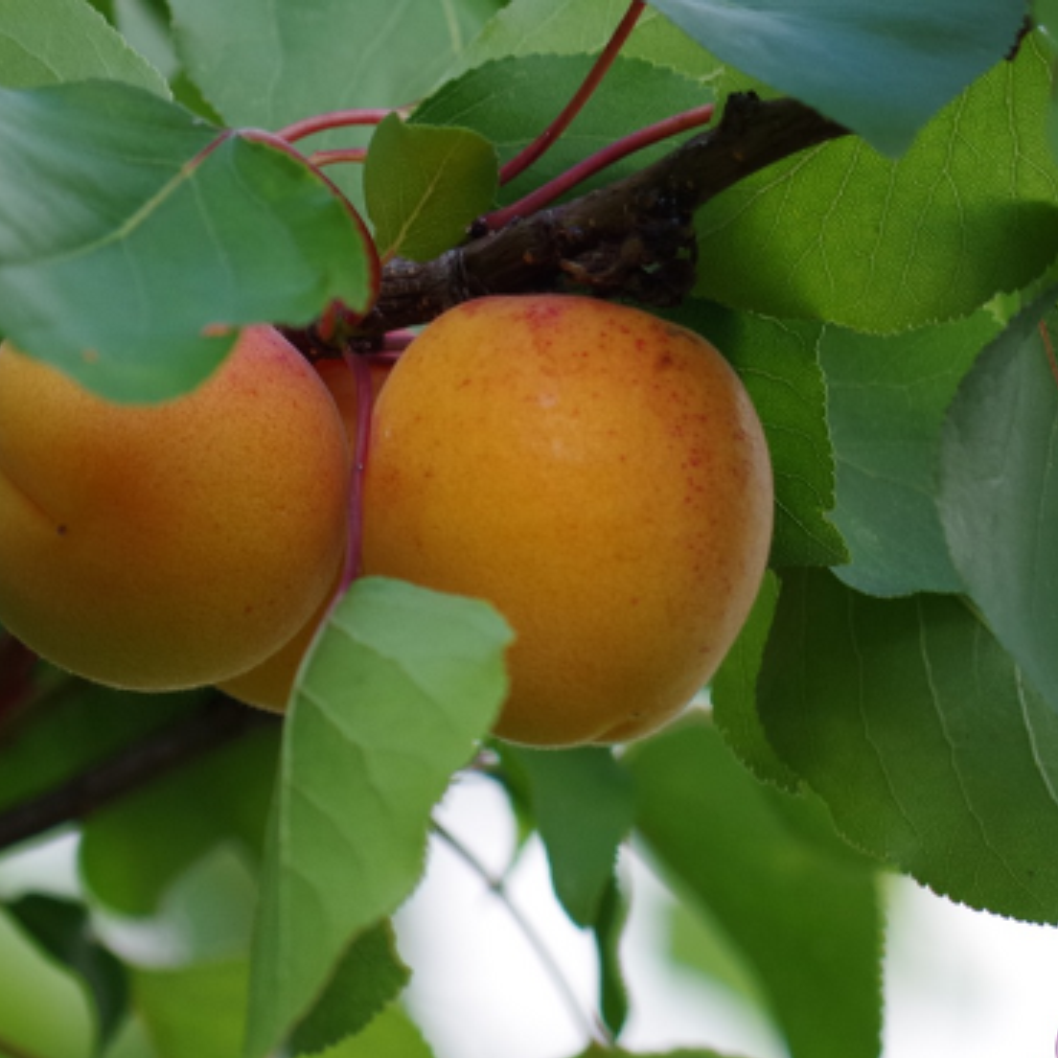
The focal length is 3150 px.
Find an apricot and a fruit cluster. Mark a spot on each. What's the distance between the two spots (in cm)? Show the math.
Apricot: at (576, 504), depth ≈ 31.3 cm
Fruit cluster: at (449, 504), depth ≈ 31.4 cm
Gap in the image plane ≈ 1.3 cm
Depth gap = 31.4 - 31.3 = 0.1 cm
Total distance = √(gap in the image plane² + depth gap²) = √(1.3² + 0.1²) = 1.3 cm
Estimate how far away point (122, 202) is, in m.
0.29
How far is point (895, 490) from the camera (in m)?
0.38
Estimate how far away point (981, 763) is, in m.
0.37
